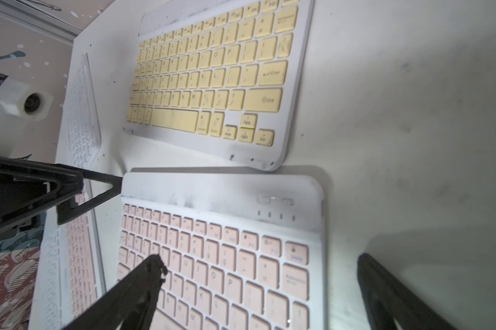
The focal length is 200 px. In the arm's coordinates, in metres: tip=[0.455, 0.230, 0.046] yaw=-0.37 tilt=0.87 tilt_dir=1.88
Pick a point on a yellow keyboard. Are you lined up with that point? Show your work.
Yellow keyboard: pixel (212, 78)
Going straight down, the gripper lands at: (290, 249)
Gap right in the picture ≈ -0.066 m
Gap up in the picture ≈ 0.120 m
Picture right, in the arm's axes = (cos(yaw), sin(yaw)) = (cos(-0.37), sin(-0.37)) = (0.932, -0.362)
Picture up, in the arm's axes = (-sin(yaw), cos(yaw)) = (0.362, 0.932)
Move = gap right * picture right + gap up * picture up = -0.066 * (0.932, -0.362) + 0.120 * (0.362, 0.932) = (-0.018, 0.136) m
Goal = tip + move = (0.455, 0.230) + (-0.018, 0.136) = (0.437, 0.366) m
Length of the move = sqrt((-0.018)^2 + 0.136^2) = 0.137 m
Lined up (within 0.02 m)? 0.137 >= 0.02, so no
